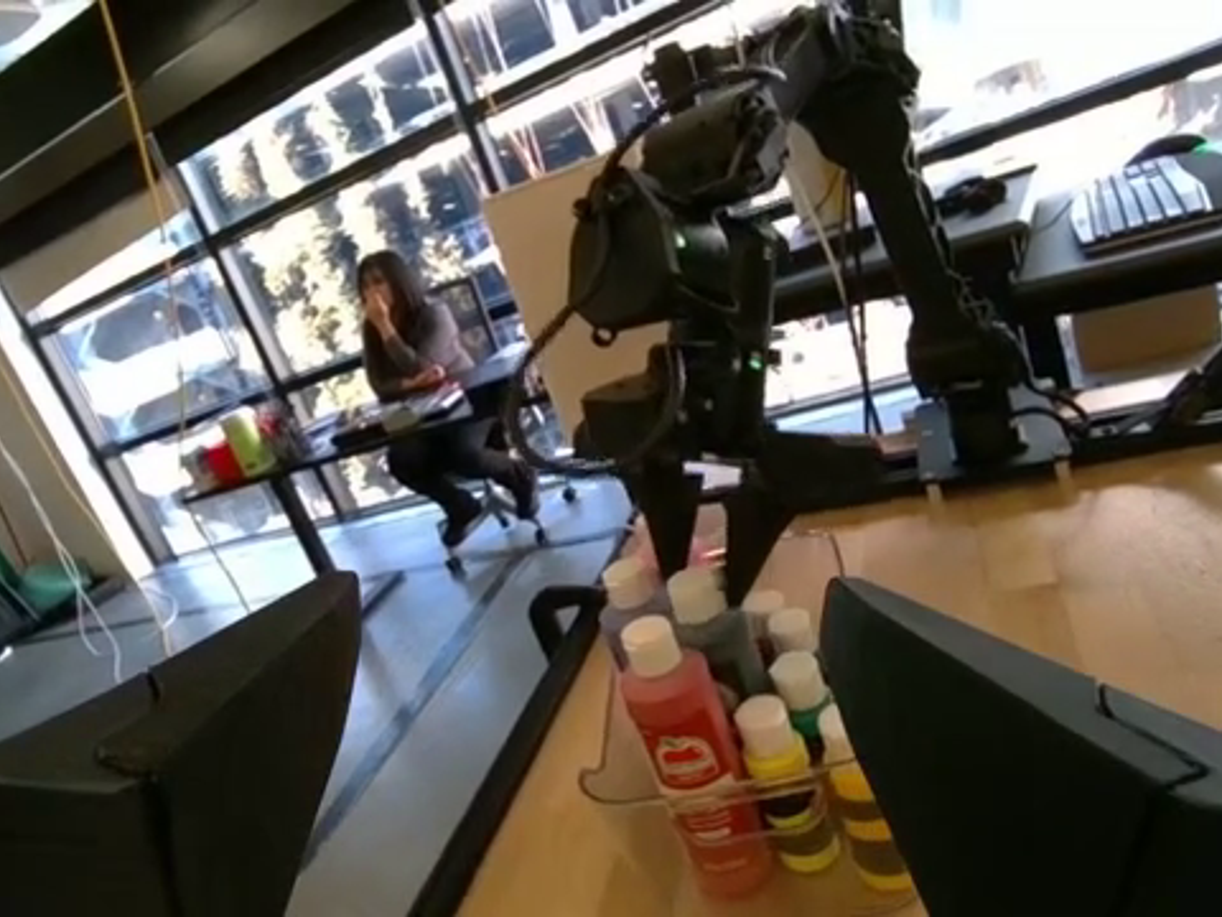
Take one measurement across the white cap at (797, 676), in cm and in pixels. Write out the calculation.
Actual size ≈ 3.4 cm
Opposite edges: (787, 653), (812, 710)
Size in the image = √((812 - 787)² + (710 - 653)²) = 62 px
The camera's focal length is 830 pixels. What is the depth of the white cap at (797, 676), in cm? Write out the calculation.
Depth = focal length × actual size / size in the image = 830 × 3.4 / 62 = 45.5 cm
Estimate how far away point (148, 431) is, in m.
4.65
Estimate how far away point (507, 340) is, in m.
3.50
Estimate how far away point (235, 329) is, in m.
4.22
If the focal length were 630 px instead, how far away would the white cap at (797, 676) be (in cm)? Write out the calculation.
Depth = focal length × actual size / size in the image = 630 × 3.4 / 62 = 34.5 cm
